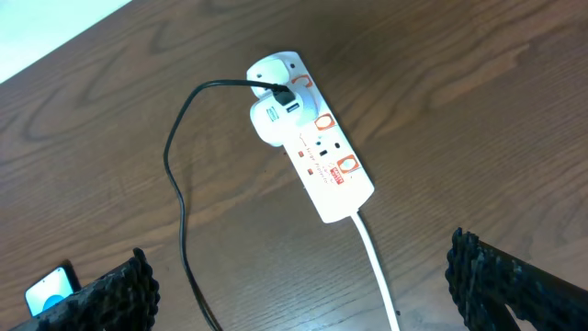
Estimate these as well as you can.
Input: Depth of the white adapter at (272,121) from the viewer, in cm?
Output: The white adapter at (272,121) is at a depth of 30.8 cm.
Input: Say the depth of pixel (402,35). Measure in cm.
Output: In camera coordinates, pixel (402,35) has a depth of 35.3 cm.
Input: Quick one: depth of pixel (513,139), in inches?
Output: The camera sees pixel (513,139) at a depth of 12.3 in.
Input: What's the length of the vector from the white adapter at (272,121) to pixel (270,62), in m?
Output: In the real scene, the white adapter at (272,121) and pixel (270,62) are separated by 0.087 m, point to point.
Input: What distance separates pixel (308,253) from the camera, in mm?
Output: Measured from the camera, pixel (308,253) is 340 mm away.
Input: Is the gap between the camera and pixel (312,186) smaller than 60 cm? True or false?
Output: True.
